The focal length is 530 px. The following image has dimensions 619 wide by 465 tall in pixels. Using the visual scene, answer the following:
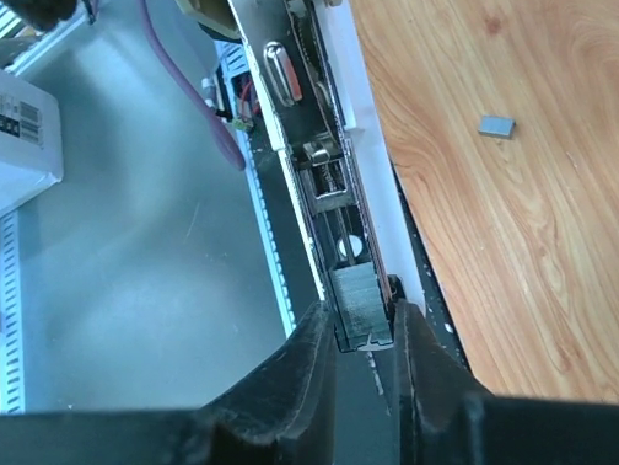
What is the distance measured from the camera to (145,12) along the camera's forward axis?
631 mm

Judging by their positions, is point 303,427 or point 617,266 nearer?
point 303,427

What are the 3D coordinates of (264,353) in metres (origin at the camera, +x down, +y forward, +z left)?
(0.099, 0.434, 0.036)

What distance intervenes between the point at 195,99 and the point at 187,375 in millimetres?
274

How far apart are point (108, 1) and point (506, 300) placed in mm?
632

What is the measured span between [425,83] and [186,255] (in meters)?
0.269

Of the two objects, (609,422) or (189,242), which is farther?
(189,242)

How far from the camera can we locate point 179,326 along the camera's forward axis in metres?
0.494

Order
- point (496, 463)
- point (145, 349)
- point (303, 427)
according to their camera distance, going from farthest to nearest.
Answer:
point (145, 349) → point (303, 427) → point (496, 463)

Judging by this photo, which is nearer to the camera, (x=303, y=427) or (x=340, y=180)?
(x=303, y=427)

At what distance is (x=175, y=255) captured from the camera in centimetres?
52.2

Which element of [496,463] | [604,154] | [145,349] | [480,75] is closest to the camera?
[496,463]

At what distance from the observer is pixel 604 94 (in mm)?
343

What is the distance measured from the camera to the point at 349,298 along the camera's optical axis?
0.131 meters

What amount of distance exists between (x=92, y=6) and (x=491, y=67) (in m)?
0.546

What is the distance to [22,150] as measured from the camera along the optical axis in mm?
622

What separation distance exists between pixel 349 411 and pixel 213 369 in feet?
0.457

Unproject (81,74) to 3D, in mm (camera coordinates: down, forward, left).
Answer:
(-198, 699, 284)

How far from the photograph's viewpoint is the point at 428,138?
1.343ft

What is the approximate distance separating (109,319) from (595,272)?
45.0 cm

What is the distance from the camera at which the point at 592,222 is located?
0.326 m

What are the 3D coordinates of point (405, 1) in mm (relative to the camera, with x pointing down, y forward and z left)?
(-200, 456, -85)

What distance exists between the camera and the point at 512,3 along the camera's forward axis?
0.399 metres
